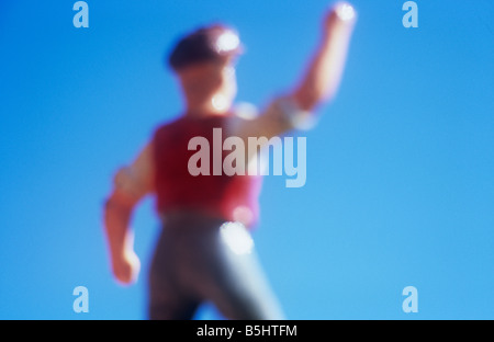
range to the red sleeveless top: 9.8 cm
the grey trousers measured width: 1.1 cm
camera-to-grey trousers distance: 9.5 cm
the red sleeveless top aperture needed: 1.2 cm
